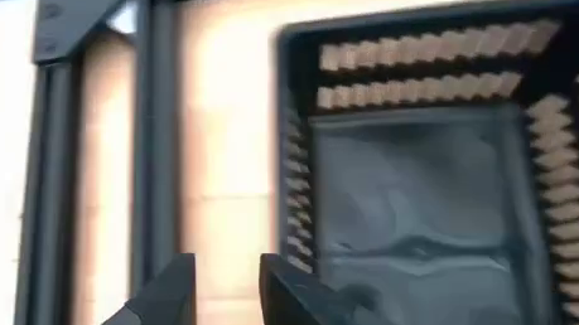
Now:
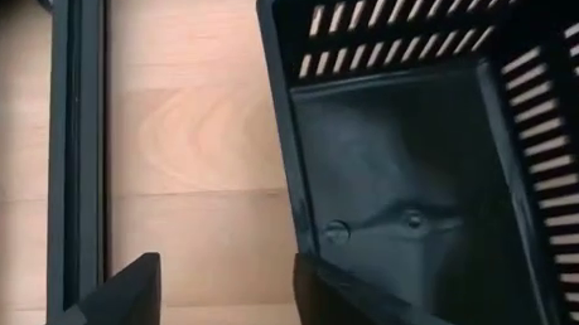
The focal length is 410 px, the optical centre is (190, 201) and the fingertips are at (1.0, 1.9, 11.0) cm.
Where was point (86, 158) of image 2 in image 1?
[161, 165]
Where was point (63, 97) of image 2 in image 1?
[141, 121]
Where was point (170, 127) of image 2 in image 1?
[234, 139]
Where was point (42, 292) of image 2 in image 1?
[122, 289]
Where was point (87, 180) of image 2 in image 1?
[162, 184]
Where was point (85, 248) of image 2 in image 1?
[159, 244]
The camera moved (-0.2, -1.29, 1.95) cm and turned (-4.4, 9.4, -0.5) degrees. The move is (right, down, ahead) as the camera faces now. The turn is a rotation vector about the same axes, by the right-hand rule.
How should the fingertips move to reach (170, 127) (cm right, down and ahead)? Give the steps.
In image 1: (234, 139)
Lens distortion: small
With the camera's turn undone = (234, 139) rotated by (4.4, -9.4, 0.5) degrees = (167, 107)
Disparity in y = 107 − 127 = -20 px
Pixels from centre = 107 − 201 = -94 px
Depth = (focal length × move down − pixels from centre × move ahead) ÷ disparity = (410 × (-1.29) − (-94) × 1.95) ÷ (-20) = (-528.9 − (-183.3)) ÷ (-20) = -345.6 ÷ (-20) = 17.3 cm
Right of the camera = (x − centre x) × depth ÷ focal length = (170 − 190) × 17.3 ÷ 410 = -0.8 cm
Down from the camera = (y − centre y) × depth ÷ focal length = (127 − 201) × 17.3 ÷ 410 = -3.1 cm
From the fingertips = (right, down, depth) − fingertips = (-0.8, -3.1, 17.3) − (1.0, 1.9, 11.0) = (-1.8, -5.0, 6.3) cm
Between the fingers? no
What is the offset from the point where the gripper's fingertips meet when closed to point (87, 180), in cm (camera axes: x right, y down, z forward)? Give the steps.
In image 1: (162, 184)
Lens distortion: small
With the camera's turn undone = (162, 184) rotated by (4.4, -9.4, 0.5) degrees = (93, 151)
Disparity in y = 151 − 180 = -29 px
Pixels from centre = 151 − 201 = -50 px
Depth = (focal length × move down − pixels from centre × move ahead) ÷ disparity = (410 × (-1.29) − (-50) × 1.95) ÷ (-29) = (-528.9 − (-97.5)) ÷ (-29) = -431.4 ÷ (-29) = 14.9 cm
Right of the camera = (x − centre x) × depth ÷ focal length = (87 − 190) × 14.9 ÷ 410 = -3.7 cm
Down from the camera = (y − centre y) × depth ÷ focal length = (180 − 201) × 14.9 ÷ 410 = -0.8 cm
From the fingertips = (right, down, depth) − fingertips = (-3.7, -0.8, 14.9) − (1.0, 1.9, 11.0) = (-4.7, -2.7, 3.9) cm
Between the fingers? no
